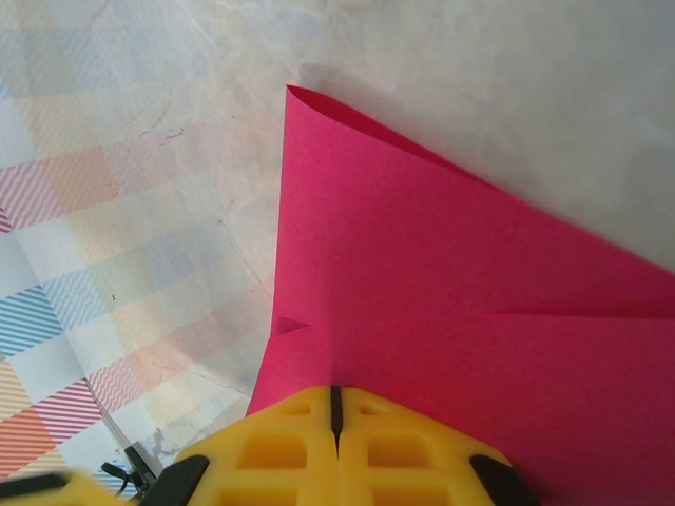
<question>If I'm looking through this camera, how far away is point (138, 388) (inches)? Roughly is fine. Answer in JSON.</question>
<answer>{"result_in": 12}</answer>
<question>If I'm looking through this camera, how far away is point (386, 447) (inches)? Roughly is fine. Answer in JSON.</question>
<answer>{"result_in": 3}</answer>
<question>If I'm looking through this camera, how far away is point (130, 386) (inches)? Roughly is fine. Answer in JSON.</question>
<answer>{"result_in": 13}</answer>
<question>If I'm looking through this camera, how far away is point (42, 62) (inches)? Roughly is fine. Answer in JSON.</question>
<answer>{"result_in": 6}</answer>
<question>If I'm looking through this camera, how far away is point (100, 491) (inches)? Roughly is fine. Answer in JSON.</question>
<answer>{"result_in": 4}</answer>
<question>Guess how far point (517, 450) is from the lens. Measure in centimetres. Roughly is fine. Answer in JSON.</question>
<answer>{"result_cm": 6}</answer>
